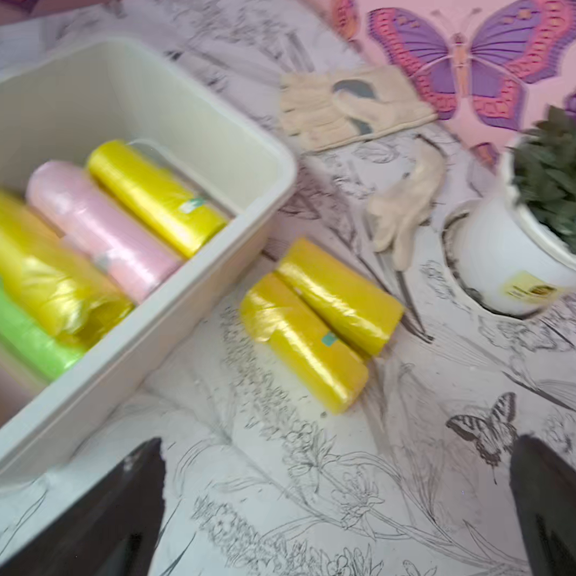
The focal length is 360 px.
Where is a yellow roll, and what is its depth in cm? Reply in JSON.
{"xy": [279, 319], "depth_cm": 32.9}
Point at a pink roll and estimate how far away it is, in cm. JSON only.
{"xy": [102, 231], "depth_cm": 29.0}
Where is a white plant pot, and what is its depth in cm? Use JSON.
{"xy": [519, 267], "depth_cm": 36.8}
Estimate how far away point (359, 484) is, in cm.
32.5
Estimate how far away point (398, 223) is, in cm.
44.5
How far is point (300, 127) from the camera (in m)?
0.51
